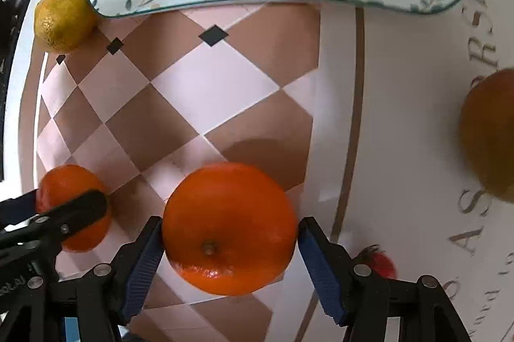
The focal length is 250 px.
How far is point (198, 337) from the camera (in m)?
0.157
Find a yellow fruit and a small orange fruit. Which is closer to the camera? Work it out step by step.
Yellow fruit: at (65, 18), depth ≈ 12.7 cm
Small orange fruit: at (229, 223), depth ≈ 8.9 cm
Comparison: 8.9 < 12.7
Closer: small orange fruit
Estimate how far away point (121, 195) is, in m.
0.167
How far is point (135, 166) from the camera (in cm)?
16.0
